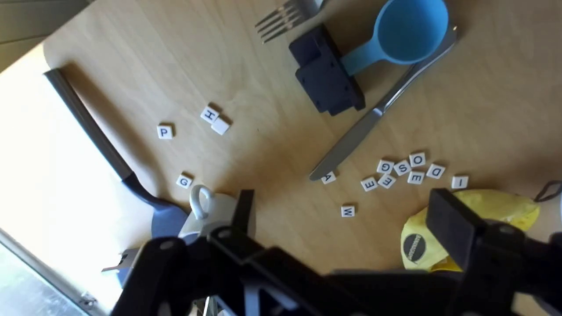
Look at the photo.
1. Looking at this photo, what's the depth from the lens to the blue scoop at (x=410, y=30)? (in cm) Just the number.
32.9
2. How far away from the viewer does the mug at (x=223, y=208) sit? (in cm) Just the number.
42.8
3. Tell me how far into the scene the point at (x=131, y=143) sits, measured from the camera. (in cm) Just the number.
44.4
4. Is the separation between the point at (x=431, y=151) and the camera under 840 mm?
yes
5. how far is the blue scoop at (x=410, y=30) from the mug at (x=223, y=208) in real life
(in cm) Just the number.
30.3
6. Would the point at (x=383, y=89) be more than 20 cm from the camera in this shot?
yes
